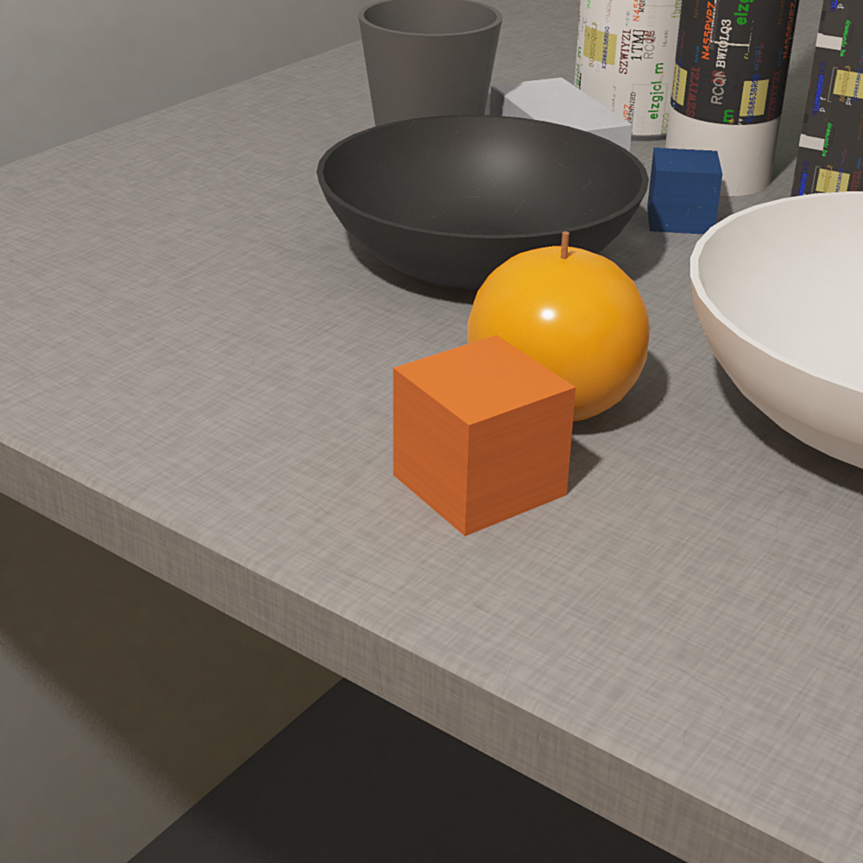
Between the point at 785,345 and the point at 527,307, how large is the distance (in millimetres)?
135

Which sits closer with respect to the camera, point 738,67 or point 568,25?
point 738,67

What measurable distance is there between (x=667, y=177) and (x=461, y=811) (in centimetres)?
81.7

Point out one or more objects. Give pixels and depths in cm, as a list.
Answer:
- bowl [477, 192]: 70.1 cm
- cup [428, 59]: 71.0 cm

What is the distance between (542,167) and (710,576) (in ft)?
1.007

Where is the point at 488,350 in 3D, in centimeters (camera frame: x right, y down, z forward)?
(2.1, -2.9, 49.0)

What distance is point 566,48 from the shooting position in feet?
3.163

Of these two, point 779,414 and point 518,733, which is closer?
point 518,733

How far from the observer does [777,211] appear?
22.72 inches

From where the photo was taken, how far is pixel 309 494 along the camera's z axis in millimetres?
491

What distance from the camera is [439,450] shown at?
0.468 meters

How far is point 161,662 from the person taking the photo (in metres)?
1.204

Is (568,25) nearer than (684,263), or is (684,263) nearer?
(684,263)

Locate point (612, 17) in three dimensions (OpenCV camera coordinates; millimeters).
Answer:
(103, -236, 772)

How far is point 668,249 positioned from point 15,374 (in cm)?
31.9

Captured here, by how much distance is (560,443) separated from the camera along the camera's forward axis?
0.477 metres

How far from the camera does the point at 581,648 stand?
422mm

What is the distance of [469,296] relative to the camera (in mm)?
628
